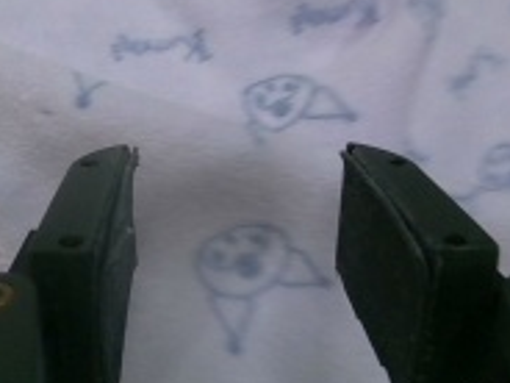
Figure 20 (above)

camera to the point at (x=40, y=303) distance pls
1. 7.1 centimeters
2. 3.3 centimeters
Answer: 1. 7.1 centimeters
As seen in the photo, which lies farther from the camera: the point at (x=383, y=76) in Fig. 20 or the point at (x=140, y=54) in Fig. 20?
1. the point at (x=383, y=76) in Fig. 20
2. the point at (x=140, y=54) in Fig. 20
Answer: 1. the point at (x=383, y=76) in Fig. 20
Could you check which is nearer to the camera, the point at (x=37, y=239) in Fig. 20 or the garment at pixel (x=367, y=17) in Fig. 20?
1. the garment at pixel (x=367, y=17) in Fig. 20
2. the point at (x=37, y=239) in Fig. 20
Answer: 2. the point at (x=37, y=239) in Fig. 20
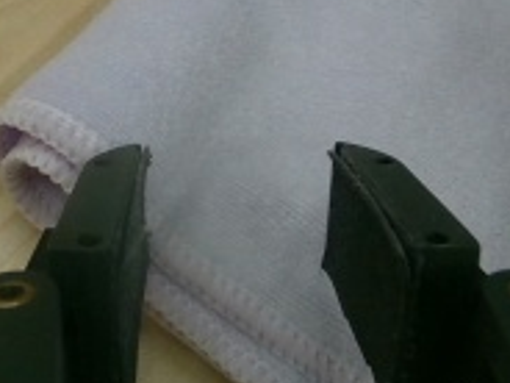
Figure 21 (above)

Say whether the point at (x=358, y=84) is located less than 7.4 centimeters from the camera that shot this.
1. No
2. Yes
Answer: 1. No
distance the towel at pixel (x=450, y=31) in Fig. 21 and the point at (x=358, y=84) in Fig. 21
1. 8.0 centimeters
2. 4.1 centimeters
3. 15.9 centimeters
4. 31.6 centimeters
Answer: 2. 4.1 centimeters
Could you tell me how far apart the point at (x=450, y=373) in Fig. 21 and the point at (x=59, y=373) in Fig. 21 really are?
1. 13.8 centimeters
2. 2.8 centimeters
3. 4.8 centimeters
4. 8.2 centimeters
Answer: 3. 4.8 centimeters
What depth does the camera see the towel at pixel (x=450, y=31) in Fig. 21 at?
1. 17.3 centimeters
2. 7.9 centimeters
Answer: 1. 17.3 centimeters
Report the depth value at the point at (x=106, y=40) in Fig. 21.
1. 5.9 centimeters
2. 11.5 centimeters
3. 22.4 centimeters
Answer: 2. 11.5 centimeters
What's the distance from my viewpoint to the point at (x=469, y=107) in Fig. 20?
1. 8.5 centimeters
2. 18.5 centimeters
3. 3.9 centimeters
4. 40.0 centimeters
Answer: 2. 18.5 centimeters
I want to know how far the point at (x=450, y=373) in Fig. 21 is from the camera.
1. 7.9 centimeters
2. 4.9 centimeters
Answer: 1. 7.9 centimeters
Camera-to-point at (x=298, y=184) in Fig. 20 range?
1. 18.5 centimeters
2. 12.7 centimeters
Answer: 2. 12.7 centimeters
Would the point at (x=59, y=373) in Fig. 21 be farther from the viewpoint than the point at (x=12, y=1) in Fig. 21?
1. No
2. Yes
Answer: 1. No
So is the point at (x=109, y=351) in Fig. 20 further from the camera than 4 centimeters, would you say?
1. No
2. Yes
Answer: 2. Yes
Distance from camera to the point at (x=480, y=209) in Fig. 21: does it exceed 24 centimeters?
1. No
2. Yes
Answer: 1. No
